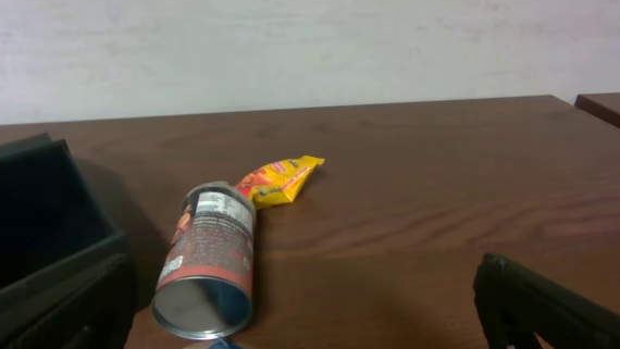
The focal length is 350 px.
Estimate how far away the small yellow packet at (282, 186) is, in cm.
39.9
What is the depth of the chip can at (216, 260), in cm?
23.9
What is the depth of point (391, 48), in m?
0.569
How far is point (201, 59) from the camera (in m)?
0.553
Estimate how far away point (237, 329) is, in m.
0.251
